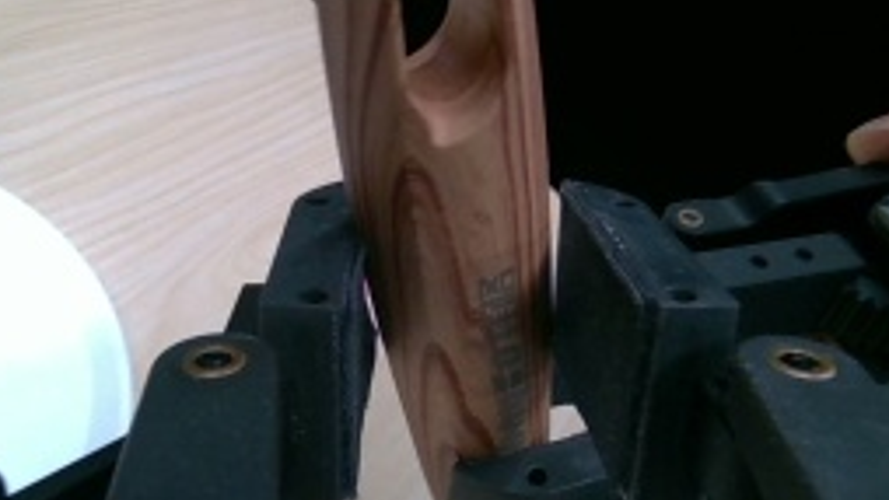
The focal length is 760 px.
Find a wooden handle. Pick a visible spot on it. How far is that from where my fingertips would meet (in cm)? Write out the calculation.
Where the fingertips would meet: at (477, 299), depth: about 11.4 cm
Wooden handle: at (442, 134), depth: about 8.6 cm
Ahead = object depth - fingertip depth = 8.6 - 11.4 = -2.8 cm
Right of the fingertips: about -0.6 cm
Down from the fingertips: about -2.0 cm
Total distance = sqrt(ahead^2 + right^2 + down^2) = sqrt((-2.8)^2 + (-0.6)^2 + (-2.0)^2) = 3.5 cm
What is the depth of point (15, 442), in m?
0.223
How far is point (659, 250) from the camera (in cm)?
8.7
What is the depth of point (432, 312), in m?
0.094
